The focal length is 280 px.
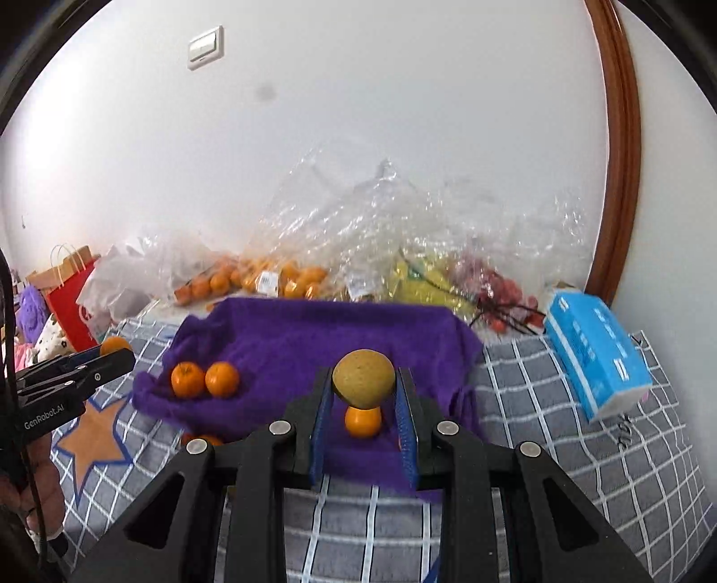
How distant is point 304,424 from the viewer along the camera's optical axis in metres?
0.081

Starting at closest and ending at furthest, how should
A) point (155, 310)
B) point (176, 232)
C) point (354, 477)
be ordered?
point (354, 477)
point (176, 232)
point (155, 310)

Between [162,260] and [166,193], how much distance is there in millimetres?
258

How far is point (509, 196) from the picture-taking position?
406 millimetres

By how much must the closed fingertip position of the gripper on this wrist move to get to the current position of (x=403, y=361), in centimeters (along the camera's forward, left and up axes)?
(17.8, -4.4, -2.7)

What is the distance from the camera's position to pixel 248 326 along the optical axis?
37.3 centimetres

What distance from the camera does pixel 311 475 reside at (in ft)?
0.210

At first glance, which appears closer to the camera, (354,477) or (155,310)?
(354,477)

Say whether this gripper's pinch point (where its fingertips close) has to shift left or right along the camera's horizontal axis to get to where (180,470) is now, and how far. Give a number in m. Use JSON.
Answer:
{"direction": "left", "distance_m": 0.050}

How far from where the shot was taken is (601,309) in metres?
0.246

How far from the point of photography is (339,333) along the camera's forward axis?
35.5cm

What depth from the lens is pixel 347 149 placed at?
404mm

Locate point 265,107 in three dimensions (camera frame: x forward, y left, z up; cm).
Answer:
(36.9, 17.3, 34.6)

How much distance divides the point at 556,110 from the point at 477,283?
365 millimetres

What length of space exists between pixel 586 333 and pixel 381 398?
10.25 inches

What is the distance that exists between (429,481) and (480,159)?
466mm

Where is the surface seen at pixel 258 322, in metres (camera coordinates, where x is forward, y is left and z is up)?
(0.376, 0.151, -0.024)

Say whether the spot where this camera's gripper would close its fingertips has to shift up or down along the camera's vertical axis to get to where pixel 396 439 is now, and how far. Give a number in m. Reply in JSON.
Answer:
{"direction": "down", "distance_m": 0.081}

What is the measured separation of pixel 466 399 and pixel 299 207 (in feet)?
1.188

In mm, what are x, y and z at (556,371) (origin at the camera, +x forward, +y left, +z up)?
(251, -218, -74)

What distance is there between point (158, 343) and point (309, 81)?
494 millimetres

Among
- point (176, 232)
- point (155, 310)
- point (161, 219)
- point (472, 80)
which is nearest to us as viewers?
point (472, 80)

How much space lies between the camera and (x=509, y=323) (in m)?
0.331

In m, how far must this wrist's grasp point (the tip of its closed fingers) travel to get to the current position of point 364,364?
0.020

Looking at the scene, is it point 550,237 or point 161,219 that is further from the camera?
point 161,219

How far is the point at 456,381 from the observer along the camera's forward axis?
226 mm

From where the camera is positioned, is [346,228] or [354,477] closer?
[354,477]
